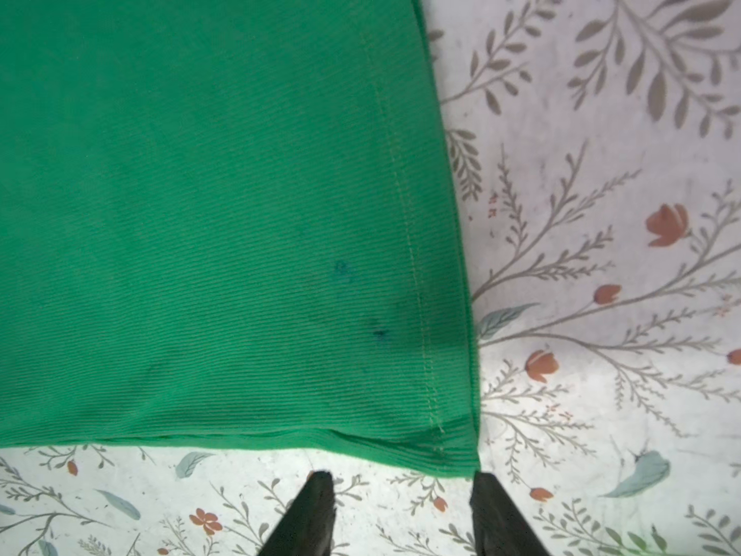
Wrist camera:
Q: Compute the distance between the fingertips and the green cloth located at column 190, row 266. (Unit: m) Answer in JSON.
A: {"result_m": 0.108}
